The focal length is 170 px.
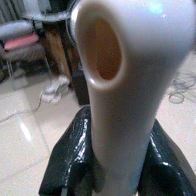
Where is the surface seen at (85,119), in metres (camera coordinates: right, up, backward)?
(-0.005, -0.009, -0.069)

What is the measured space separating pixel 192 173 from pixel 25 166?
1.042m

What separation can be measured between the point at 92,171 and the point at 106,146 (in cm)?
1.2

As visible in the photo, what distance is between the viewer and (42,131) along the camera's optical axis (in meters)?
1.139

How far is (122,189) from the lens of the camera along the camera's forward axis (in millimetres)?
66

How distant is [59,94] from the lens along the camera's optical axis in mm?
1466

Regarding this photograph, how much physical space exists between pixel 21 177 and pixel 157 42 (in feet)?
3.383

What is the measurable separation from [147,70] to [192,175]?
40 millimetres

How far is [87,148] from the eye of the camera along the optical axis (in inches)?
2.29

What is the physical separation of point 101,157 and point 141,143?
0.049 feet

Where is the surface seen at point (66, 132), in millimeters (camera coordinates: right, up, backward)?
(-15, -16, -78)

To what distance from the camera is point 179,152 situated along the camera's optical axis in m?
0.070

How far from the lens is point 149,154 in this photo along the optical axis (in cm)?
5.9

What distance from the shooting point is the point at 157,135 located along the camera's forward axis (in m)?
0.064

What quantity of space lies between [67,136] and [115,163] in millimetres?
24

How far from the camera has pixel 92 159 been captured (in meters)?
0.059

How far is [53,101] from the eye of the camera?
141.6cm

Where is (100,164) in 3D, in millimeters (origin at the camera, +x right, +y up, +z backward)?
(1, -24, -61)
